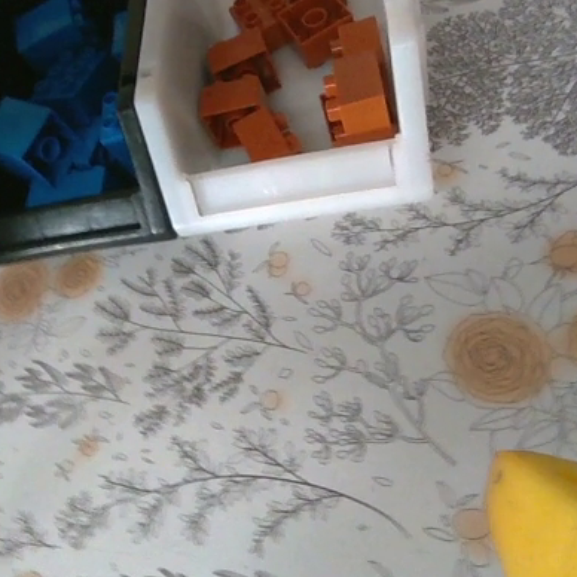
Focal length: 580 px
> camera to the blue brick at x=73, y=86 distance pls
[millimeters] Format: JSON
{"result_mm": 320}
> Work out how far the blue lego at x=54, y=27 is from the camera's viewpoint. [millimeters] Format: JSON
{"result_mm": 339}
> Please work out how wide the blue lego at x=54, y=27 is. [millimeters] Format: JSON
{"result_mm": 47}
